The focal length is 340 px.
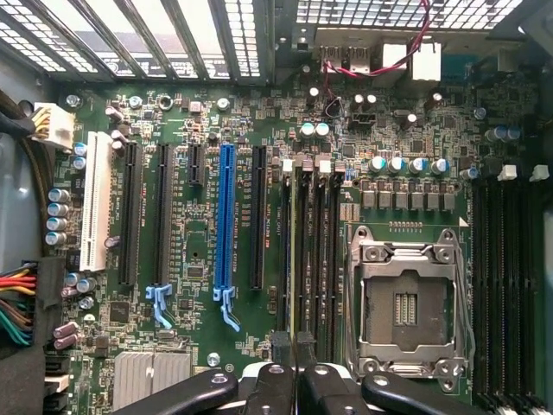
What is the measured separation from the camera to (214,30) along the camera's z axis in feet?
0.551

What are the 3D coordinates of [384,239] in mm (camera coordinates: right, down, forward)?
(71, 18, 221)

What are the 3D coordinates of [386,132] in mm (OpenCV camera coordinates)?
(74, -52, 226)

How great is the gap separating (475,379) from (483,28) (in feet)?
0.695

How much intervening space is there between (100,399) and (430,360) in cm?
21.0

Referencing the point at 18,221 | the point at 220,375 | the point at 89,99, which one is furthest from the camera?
the point at 89,99

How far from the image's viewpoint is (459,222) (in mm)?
222

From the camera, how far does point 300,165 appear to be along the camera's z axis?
21.8 cm

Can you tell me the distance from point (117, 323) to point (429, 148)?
0.233 m

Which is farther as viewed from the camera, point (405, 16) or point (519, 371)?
point (519, 371)

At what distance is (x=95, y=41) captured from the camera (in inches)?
7.14

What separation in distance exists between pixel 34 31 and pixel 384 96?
20.4cm

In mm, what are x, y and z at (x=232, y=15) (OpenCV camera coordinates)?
(-19, -89, 153)

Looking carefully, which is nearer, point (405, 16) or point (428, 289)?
point (405, 16)

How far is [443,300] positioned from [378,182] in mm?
86

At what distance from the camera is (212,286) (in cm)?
21.9

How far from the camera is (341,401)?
3.20 inches

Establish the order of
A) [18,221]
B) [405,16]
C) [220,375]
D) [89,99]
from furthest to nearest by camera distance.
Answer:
1. [89,99]
2. [18,221]
3. [405,16]
4. [220,375]

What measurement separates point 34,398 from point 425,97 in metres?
0.296

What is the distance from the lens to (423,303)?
0.708ft

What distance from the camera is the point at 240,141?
0.734ft

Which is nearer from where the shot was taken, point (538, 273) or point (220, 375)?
point (220, 375)

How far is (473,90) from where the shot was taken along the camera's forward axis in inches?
8.97
